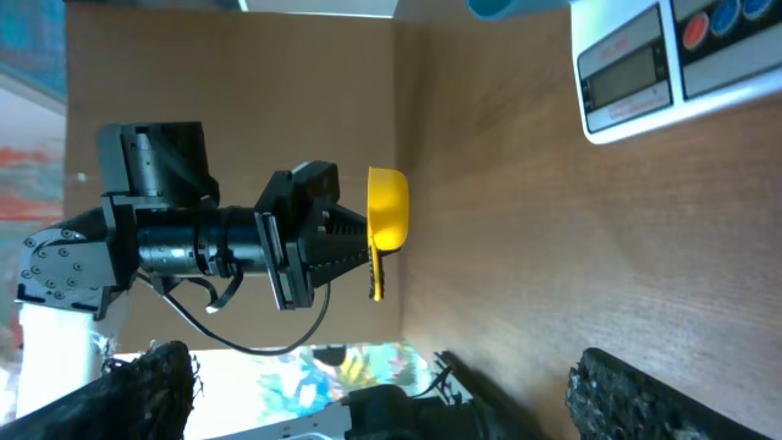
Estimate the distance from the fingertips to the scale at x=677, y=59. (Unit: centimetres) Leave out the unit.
22.1
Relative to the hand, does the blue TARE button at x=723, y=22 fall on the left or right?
right
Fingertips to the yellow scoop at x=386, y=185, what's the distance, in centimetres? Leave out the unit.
20.8
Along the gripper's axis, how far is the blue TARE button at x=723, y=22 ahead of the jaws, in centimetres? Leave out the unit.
13.1
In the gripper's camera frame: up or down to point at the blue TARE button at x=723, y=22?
up
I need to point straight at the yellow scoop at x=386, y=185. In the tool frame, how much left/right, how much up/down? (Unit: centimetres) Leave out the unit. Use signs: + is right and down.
[-0.2, 2.8]
